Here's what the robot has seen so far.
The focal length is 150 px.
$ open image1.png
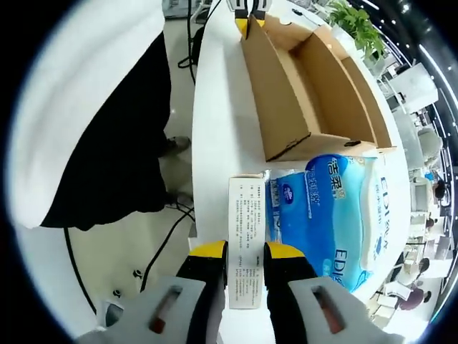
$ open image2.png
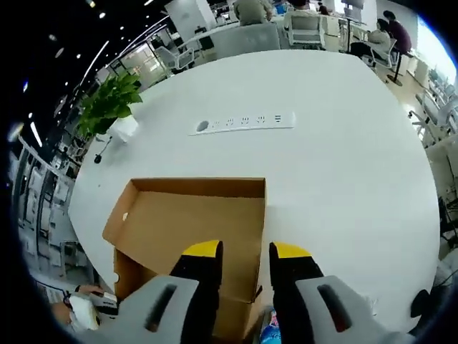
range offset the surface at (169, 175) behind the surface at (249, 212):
6 in.
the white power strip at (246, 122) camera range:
15 in.
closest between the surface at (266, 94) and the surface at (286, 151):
The surface at (286, 151).
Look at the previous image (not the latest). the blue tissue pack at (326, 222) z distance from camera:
4 in.
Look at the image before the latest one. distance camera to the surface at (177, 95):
36 in.
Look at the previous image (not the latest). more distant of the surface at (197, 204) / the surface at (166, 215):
The surface at (166, 215).
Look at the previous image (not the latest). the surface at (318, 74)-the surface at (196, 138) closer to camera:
The surface at (196, 138).
